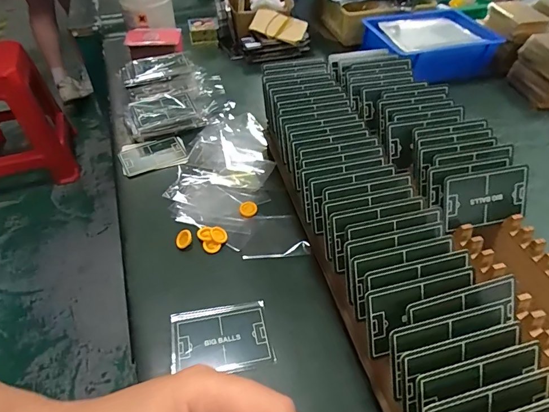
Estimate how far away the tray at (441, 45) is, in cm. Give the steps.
Edges: (362, 48), (498, 34)
Actual size: about 24.6 cm
Size in pixels = sqrt((498 - 362)^2 + (48 - 34)^2) = 137 px
Focal length: about 370 px
Distance from the camera = focal length * actual size / size in pixels = 370 * 24.6 / 137 = 66.4 cm
